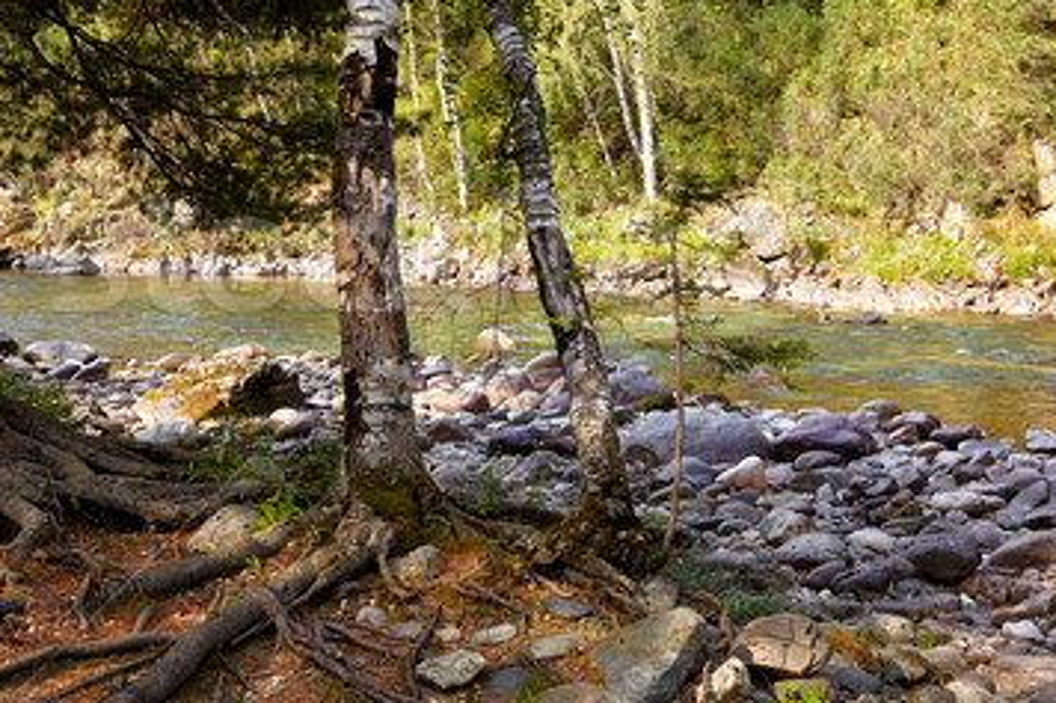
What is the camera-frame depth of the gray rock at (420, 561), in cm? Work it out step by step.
Edges: (395, 576), (442, 552)
Actual size parallel to the image plane ≈ 23.9 cm
Size in the image = √((442 − 395)² + (576 − 552)²) = 53 px
Focal length ≈ 930 px
Distance = focal length × actual size ÷ size in the image = 930 × 23.9 ÷ 53 = 419.4 cm
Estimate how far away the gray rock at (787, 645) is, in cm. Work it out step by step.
Edges: (735, 645), (828, 645)
Actual size parallel to the image plane ≈ 36.7 cm
Size in the image = 828 − 735 = 93 px
Distance = focal length × actual size ÷ size in the image = 930 × 36.7 ÷ 93 = 367.0 cm
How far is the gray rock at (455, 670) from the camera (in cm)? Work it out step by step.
Edges: (417, 680), (486, 660)
Actual size parallel to the image plane ≈ 26.4 cm
Size in the image = √((486 − 417)² + (680 − 660)²) = 72 px
Distance = focal length × actual size ÷ size in the image = 930 × 26.4 ÷ 72 = 341.0 cm
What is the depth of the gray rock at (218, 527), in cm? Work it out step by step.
Edges: (185, 547), (261, 516)
Actual size parallel to the image plane ≈ 39.8 cm
Size in the image = √((261 − 185)² + (547 − 516)²) = 82 px
Distance = focal length × actual size ÷ size in the image = 930 × 39.8 ÷ 82 = 451.4 cm
